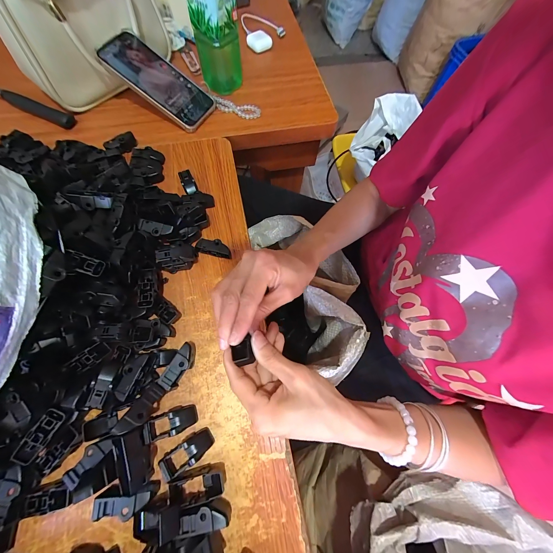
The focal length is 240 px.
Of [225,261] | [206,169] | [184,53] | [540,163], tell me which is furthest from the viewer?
[184,53]

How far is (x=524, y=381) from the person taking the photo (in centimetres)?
17.4

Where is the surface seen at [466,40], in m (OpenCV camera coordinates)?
(0.794, -0.990, 1.001)

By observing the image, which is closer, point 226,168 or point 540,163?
point 540,163

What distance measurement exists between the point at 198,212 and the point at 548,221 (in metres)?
0.331

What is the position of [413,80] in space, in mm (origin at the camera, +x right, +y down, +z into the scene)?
(706, -1009, 1232)

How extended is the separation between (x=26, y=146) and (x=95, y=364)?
352 millimetres

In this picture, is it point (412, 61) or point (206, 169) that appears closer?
point (206, 169)

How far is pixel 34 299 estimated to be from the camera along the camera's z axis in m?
0.207

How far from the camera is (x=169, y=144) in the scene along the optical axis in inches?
15.30

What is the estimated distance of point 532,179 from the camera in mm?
161

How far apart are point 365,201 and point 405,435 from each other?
10.61 inches

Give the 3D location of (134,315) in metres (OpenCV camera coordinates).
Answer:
(-0.166, 0.045, 0.281)

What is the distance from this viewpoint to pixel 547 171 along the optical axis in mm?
154

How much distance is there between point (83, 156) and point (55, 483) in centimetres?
40.5

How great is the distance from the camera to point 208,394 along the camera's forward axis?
26.9 centimetres

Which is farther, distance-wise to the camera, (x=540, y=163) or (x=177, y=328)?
(x=177, y=328)

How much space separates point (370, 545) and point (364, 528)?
25mm

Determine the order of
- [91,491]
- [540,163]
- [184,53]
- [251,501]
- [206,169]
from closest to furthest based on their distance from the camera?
1. [540,163]
2. [91,491]
3. [251,501]
4. [206,169]
5. [184,53]

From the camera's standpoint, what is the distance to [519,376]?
17.6cm

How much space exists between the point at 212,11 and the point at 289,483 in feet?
1.933

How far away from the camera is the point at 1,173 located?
0.232m

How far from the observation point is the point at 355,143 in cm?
64.3
